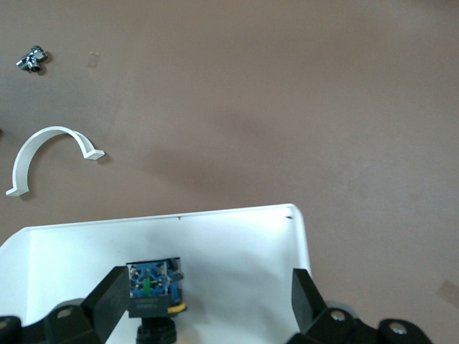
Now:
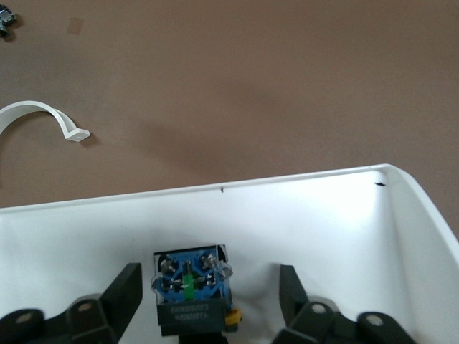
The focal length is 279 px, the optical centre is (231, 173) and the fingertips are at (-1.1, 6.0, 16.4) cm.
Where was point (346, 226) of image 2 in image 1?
[259, 248]
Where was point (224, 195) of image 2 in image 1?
[181, 222]
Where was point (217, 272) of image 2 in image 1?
[165, 277]
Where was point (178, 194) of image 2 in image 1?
[149, 220]
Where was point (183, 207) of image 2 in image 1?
[152, 229]
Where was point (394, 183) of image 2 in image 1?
[294, 217]
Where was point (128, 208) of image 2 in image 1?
[115, 229]
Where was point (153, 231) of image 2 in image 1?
[132, 246]
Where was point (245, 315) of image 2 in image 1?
[191, 306]
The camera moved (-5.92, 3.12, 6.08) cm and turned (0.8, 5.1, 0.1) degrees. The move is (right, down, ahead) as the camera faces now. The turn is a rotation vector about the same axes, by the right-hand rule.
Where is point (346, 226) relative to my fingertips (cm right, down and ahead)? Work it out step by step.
Same point in image 1: (259, 248)
Lens distortion: small
Corrected for the turn = (259, 248) rotated by (-0.8, -5.1, -0.1) degrees = (234, 252)
Disparity in x = 234 - 346 = -112 px
Pixels from centre = 234 - 231 = 3 px
Depth = (focal length * move right - pixels from centre * move ahead) / disparity = (279 * (-5.92) - 3 * 6.08) / (-112) = (-1651.68 - 18.24) / (-112) = -1669.92 / (-112) = 14.9 cm
Right of the camera = (x - centre x) * depth / focal length = (346 - 231) * 14.9 / 279 = 6.1 cm
Down from the camera = (y - centre y) * depth / focal length = (226 - 173) * 14.9 / 279 = 2.8 cm
From the fingertips = (right, down, depth) - fingertips = (6.1, 2.8, 14.9) - (-1.1, 6.0, 16.4) = (7.2, -3.2, -1.5) cm
Is that point where the fingertips would close? no
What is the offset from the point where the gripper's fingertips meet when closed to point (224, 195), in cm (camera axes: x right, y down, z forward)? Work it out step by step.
Same point in image 1: (181, 222)
Lens distortion: small
Corrected for the turn = (181, 222) rotated by (-0.8, -5.1, -0.1) degrees = (155, 227)
Disparity in x = 155 - 224 = -69 px
Pixels from centre = 155 - 231 = -76 px
Depth = (focal length * move right - pixels from centre * move ahead) / disparity = (279 * (-5.92) - (-76) * 6.08) / (-69) = (-1651.68 - (-462.08)) / (-69) = -1189.6 / (-69) = 17.2 cm
Right of the camera = (x - centre x) * depth / focal length = (224 - 231) * 17.2 / 279 = -0.4 cm
Down from the camera = (y - centre y) * depth / focal length = (195 - 173) * 17.2 / 279 = 1.4 cm
From the fingertips = (right, down, depth) - fingertips = (-0.4, 1.4, 17.2) - (-1.1, 6.0, 16.4) = (0.7, -4.6, 0.8) cm
Is that point where the fingertips would close? no
